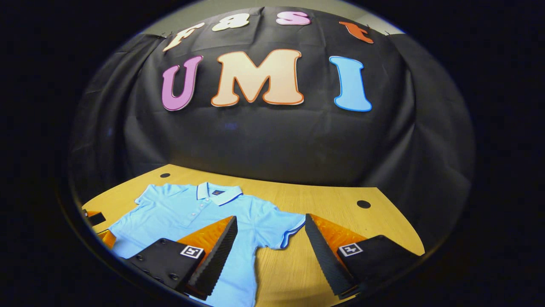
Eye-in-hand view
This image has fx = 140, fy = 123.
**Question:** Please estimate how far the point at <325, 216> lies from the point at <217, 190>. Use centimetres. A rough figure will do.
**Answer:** 38cm

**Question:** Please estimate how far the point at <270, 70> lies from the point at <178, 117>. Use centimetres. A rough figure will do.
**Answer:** 49cm

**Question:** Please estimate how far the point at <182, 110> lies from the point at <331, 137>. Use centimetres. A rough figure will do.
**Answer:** 67cm

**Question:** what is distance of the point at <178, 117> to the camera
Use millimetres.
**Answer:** 518mm

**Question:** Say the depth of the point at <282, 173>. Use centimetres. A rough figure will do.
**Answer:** 56cm

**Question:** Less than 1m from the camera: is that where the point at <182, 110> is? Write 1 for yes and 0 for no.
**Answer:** 1

